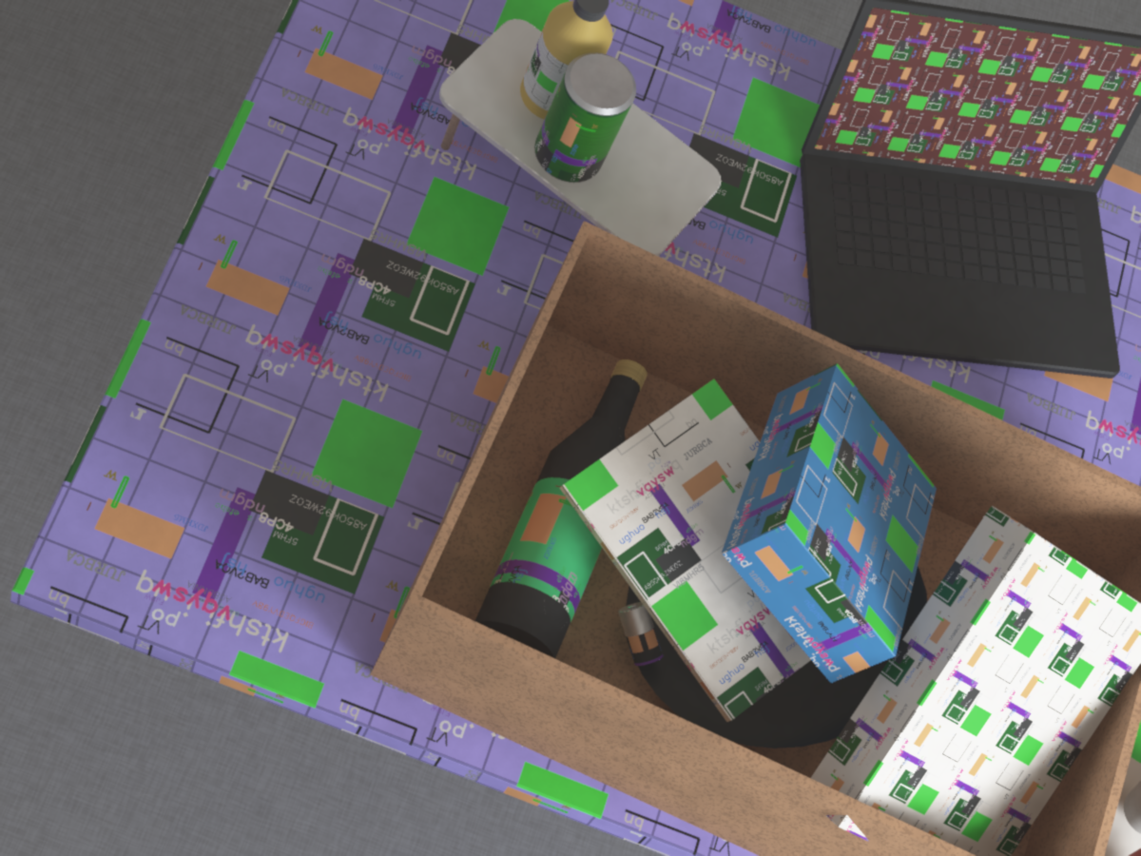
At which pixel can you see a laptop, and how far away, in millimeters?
(968, 187), 2368 millimeters

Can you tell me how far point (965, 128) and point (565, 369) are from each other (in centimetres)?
49.3

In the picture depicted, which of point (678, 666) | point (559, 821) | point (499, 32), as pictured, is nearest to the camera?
point (678, 666)

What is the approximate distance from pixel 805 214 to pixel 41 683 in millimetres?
1139

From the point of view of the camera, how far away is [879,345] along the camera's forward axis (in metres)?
2.257

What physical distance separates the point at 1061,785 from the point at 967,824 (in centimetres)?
14.3

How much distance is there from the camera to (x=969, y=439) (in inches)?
82.25

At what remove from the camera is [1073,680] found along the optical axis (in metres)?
1.955

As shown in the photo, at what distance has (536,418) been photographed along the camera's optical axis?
2138mm

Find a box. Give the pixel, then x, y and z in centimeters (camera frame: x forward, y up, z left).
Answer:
(832, 524), at (189.3, -7.8, -21.2)

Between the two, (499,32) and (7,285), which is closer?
(499,32)

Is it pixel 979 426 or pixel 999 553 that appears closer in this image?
pixel 999 553

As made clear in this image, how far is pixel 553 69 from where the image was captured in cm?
212.8

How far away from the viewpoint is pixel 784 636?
198.1cm

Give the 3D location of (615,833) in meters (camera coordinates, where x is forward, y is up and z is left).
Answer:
(2.007, -0.348, -0.039)

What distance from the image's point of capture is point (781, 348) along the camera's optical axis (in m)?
2.079

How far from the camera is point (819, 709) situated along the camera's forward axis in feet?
6.617

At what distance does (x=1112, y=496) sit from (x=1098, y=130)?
1.468ft

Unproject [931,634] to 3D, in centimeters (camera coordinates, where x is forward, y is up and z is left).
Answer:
(189.0, -16.7, -29.2)
